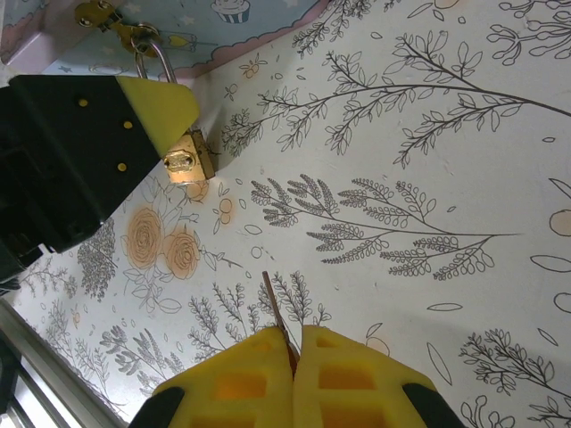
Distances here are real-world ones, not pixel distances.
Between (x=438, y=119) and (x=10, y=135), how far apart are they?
0.156 metres

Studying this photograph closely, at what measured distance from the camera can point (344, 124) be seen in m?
0.146

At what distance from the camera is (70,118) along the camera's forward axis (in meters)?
0.129

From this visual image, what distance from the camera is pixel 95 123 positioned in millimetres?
133

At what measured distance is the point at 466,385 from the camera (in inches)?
4.33

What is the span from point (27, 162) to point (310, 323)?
12.5 centimetres

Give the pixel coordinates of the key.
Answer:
(276, 307)

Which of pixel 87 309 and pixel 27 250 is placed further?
pixel 87 309

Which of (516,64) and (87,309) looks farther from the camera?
(87,309)

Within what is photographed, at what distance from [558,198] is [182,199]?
0.175 m

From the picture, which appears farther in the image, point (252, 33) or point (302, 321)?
point (252, 33)

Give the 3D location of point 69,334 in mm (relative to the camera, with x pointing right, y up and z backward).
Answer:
(-170, -94, -267)

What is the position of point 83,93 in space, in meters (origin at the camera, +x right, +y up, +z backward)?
(-0.078, 0.046, -0.131)

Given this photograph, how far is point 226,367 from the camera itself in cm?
7.0

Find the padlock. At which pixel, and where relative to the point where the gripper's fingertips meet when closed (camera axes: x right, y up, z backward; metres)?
(190, 157), offset (-0.051, 0.064, -0.084)

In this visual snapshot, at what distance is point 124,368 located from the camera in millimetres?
219

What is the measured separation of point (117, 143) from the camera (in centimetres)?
13.7

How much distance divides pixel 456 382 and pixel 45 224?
15.8 centimetres

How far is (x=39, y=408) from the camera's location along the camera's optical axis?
284 millimetres
